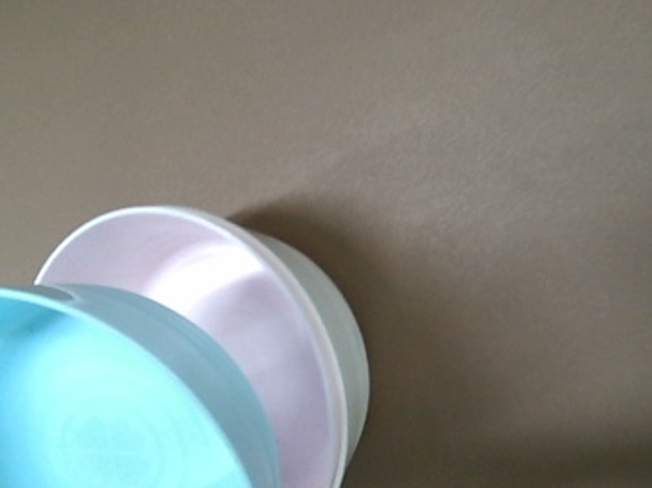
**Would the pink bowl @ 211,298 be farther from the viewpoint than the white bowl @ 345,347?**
yes

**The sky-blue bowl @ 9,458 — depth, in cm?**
18.8

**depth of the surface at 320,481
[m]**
0.213

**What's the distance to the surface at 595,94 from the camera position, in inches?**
7.9

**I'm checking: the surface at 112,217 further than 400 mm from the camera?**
no

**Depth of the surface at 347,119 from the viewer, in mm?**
235

